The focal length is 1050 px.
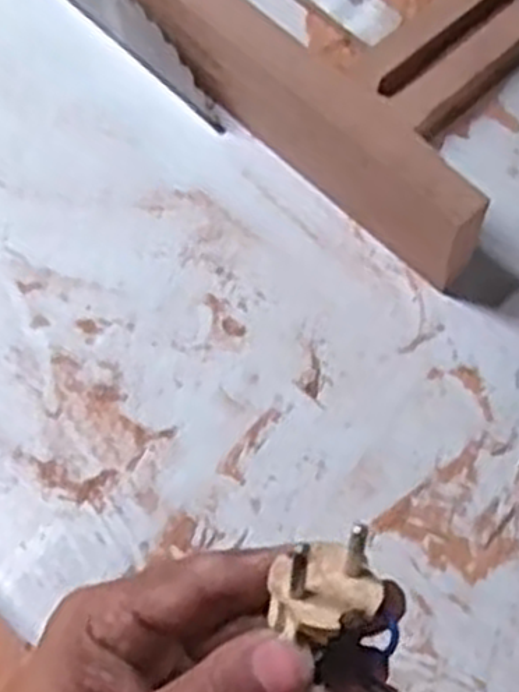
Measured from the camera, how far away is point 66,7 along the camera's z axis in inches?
32.79

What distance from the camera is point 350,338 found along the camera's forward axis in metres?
0.71

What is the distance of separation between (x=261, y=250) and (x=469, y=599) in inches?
10.80

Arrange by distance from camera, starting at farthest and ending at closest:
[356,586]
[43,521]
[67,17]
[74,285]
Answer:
[67,17]
[74,285]
[43,521]
[356,586]

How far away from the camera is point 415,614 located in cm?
63.3

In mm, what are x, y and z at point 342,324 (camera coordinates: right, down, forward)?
(57, -15, 713)

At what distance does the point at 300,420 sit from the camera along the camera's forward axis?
689mm

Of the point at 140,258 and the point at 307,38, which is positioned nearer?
the point at 140,258

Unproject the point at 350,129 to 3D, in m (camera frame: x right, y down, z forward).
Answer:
(0.056, -0.134, 0.641)

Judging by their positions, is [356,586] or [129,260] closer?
[356,586]

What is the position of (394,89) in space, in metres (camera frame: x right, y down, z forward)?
(0.101, -0.193, 0.781)

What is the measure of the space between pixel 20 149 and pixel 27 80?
6.1 centimetres

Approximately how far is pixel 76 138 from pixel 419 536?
38.5 cm

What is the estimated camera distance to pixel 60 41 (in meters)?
0.82

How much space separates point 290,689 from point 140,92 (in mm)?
591

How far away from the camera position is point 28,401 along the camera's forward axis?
0.69 metres

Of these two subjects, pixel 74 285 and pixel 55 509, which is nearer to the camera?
pixel 55 509

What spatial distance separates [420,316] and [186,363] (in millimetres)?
163

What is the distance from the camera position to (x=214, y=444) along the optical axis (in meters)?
0.68

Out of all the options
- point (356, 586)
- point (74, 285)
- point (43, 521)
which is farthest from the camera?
point (74, 285)

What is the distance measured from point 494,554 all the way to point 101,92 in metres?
0.45

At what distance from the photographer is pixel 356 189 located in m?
0.65

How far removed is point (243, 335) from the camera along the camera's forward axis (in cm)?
71.2
